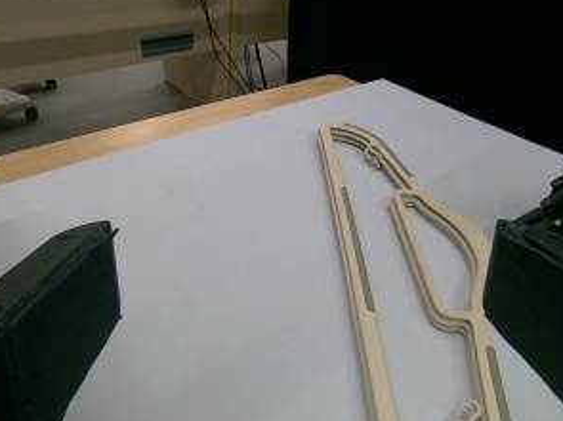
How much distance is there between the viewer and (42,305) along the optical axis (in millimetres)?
64

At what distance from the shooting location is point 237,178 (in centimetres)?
43.0

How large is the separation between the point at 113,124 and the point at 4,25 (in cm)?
60.2

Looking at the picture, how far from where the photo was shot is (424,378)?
26.8cm

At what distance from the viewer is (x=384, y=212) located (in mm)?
407

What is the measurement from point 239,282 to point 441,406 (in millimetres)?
157

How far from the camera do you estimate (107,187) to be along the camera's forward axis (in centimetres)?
39.8

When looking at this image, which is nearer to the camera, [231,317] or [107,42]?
[231,317]

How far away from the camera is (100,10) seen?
1295 millimetres

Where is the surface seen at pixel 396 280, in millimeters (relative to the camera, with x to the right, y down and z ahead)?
(91, 56, 334)

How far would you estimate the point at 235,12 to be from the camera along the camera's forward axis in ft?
5.207

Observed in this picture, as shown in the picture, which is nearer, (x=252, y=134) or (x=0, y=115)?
(x=252, y=134)

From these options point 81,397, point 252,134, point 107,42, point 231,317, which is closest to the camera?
point 81,397

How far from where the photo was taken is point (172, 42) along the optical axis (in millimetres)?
1507

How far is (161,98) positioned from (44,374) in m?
2.072

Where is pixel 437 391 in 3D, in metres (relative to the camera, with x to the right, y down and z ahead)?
(0.097, 0.113, 0.261)

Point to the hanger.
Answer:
(359, 263)

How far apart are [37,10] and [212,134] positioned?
106.8 cm
